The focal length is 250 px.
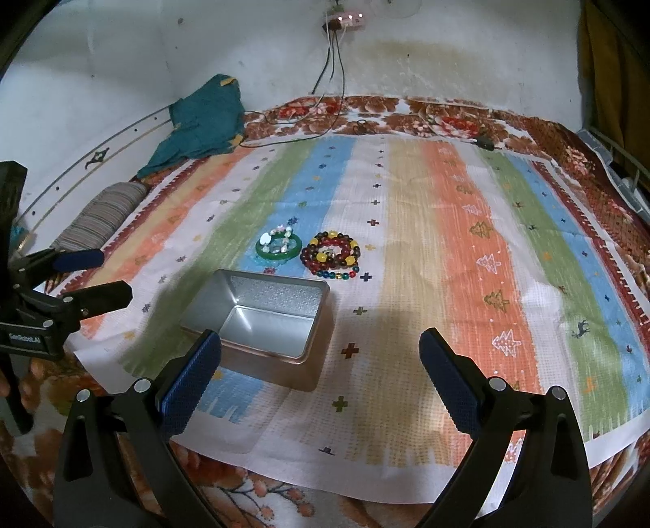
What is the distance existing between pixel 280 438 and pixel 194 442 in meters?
0.082

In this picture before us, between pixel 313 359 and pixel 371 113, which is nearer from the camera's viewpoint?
pixel 313 359

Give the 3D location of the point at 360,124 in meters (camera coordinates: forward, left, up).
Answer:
(0.793, -0.132, 0.510)

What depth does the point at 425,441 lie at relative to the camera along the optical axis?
0.547 feet

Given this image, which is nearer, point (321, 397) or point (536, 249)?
point (321, 397)

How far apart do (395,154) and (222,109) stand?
2.702 ft

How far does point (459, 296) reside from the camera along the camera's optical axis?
11.44 inches

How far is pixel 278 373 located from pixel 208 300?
0.411 ft

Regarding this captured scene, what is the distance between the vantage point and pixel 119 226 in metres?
0.566

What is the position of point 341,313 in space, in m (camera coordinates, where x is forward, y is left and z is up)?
(0.297, -0.021, -0.058)

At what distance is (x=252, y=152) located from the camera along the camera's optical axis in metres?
0.739

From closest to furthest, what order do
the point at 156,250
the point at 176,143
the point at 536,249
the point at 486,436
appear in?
1. the point at 486,436
2. the point at 536,249
3. the point at 156,250
4. the point at 176,143

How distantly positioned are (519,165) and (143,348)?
981 millimetres

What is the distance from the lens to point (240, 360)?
21.9 centimetres

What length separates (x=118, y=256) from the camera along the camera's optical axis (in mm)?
451

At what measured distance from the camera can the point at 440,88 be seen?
2.511 feet

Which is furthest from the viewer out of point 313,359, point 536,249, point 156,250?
point 156,250

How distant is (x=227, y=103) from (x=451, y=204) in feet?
3.529

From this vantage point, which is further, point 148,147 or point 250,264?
point 148,147

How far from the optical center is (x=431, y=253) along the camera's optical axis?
34.7 centimetres

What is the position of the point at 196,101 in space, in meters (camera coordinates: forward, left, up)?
(0.935, 0.642, 0.822)

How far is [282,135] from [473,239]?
760 millimetres

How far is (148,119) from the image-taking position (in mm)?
863
